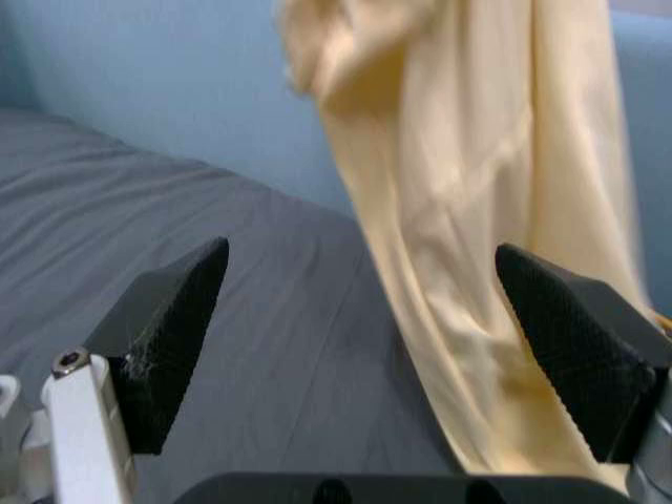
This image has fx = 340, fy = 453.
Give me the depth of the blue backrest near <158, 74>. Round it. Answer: 79 cm
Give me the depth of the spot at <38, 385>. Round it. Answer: 30 cm
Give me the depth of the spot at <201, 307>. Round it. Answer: 10 cm
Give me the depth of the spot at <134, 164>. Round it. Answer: 66 cm
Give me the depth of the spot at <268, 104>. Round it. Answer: 75 cm
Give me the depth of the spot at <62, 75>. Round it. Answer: 87 cm
